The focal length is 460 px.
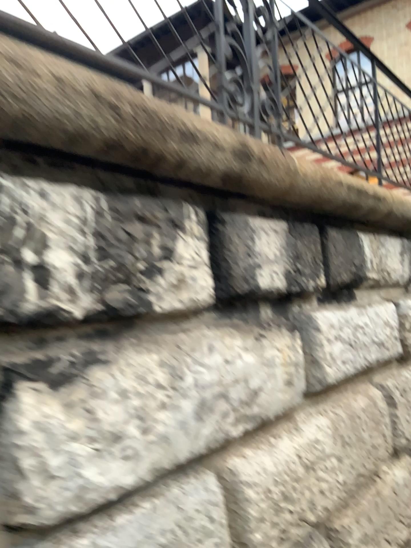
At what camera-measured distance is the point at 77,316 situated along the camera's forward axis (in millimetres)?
1119

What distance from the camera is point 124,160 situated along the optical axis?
1.21 meters

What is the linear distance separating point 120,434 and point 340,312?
4.59 ft

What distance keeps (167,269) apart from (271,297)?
0.69 meters

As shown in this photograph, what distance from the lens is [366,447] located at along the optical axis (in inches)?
87.6

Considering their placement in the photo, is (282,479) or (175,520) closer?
(175,520)

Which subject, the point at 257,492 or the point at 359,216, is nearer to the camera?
the point at 257,492

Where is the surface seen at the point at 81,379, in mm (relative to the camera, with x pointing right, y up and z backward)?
(-293, -263, -1092)

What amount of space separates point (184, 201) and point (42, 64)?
2.06 ft

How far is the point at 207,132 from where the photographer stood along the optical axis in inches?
53.1

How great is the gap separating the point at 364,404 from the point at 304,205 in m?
1.02

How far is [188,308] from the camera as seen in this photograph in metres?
1.47

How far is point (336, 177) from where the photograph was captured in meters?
2.07

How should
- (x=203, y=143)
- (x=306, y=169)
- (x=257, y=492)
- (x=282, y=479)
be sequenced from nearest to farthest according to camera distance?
1. (x=203, y=143)
2. (x=257, y=492)
3. (x=282, y=479)
4. (x=306, y=169)

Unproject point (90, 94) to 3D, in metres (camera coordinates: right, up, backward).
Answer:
(-0.25, 0.39, -1.02)

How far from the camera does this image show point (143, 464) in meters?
1.19

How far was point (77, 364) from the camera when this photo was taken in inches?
43.0

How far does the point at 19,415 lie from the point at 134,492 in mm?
419

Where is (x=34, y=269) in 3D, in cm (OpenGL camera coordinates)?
(-39, 0, -104)

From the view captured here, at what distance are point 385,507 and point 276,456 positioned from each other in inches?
43.1

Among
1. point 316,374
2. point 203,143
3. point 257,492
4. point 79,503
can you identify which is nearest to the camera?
point 79,503

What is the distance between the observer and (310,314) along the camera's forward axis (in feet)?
6.70

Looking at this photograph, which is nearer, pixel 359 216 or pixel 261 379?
pixel 261 379
